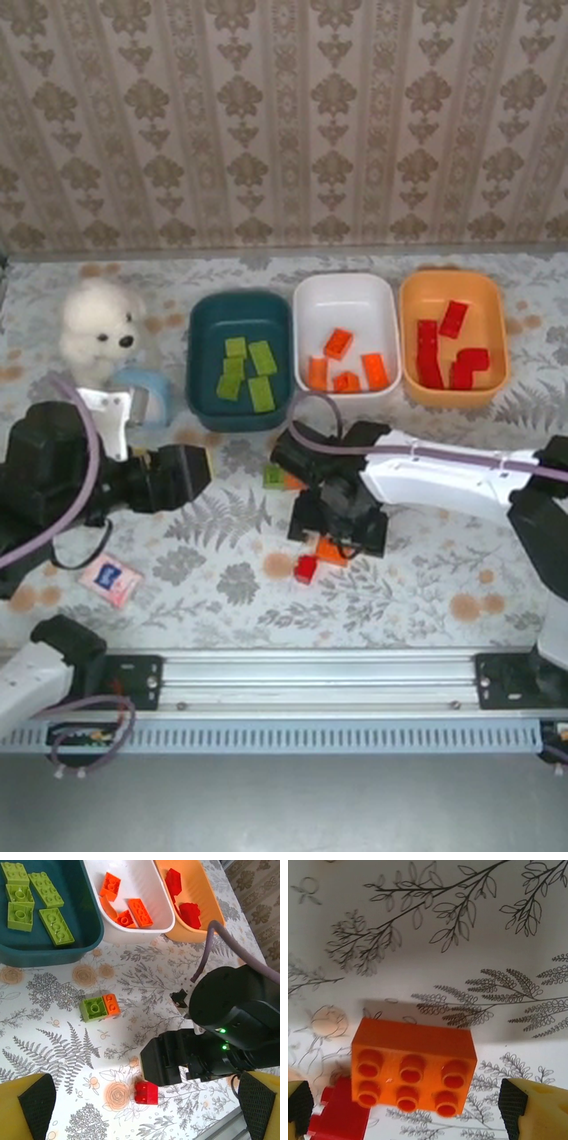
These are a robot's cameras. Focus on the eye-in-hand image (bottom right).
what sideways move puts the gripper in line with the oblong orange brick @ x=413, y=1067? Estimate: 0.3 centimeters to the right.
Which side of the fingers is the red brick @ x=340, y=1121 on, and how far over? Estimate: 2.8 centimeters to the left.
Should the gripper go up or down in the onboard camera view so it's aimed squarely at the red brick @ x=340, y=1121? Direction: down.
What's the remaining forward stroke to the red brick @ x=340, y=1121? Roughly 0.5 centimeters ahead of the tips.
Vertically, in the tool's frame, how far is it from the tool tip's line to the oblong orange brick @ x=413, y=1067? That's 1.0 centimeters up, gripper frame.
